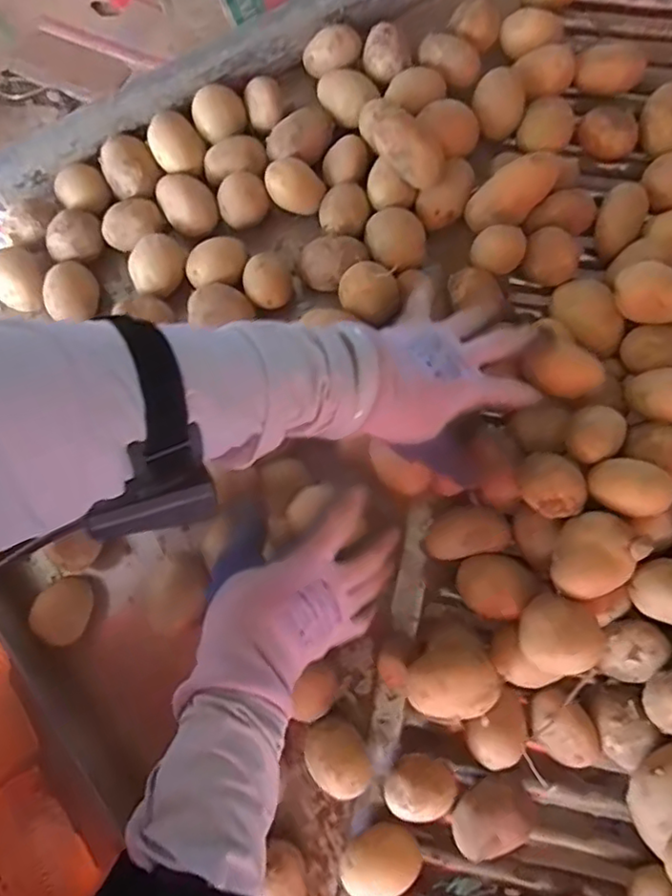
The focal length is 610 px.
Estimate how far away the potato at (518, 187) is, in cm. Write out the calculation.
Endpoints: (473, 232), (552, 154)
True size ~ 9.4 cm
Apparent size = sqrt((552 - 473)**2 + (232 - 154)**2) = 111 px
Distance from the camera = focal length * true size / apparent size = 610 * 9.4 / 111 = 51.7 cm
